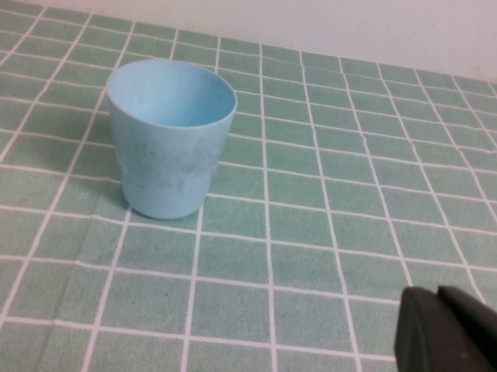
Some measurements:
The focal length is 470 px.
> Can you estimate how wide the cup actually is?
7.2 cm
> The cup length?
10.7 cm
